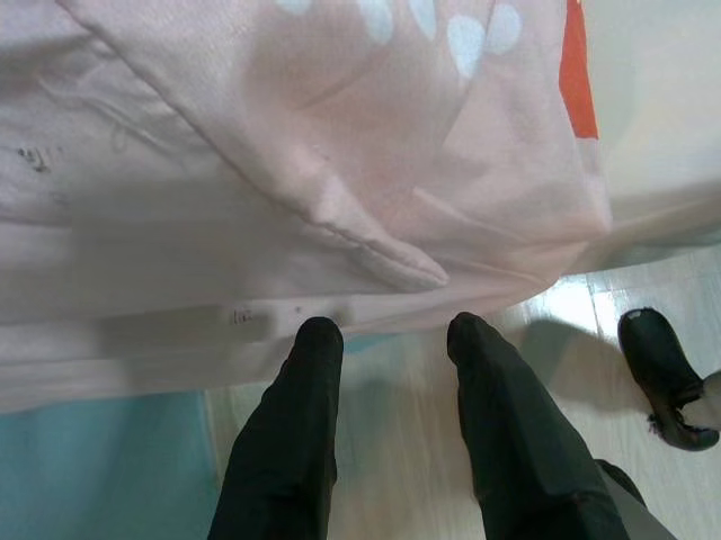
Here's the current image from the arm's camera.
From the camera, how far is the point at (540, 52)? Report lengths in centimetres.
Around 14.0 cm.
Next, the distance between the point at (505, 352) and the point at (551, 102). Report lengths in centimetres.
Estimated: 9.7 cm.
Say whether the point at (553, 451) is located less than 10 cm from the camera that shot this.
yes
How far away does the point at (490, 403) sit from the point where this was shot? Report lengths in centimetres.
About 7.7 cm.
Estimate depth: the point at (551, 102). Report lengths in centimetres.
It's roughly 14.5 cm from the lens.
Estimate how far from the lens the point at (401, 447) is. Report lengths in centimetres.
The depth is 63.3 cm.
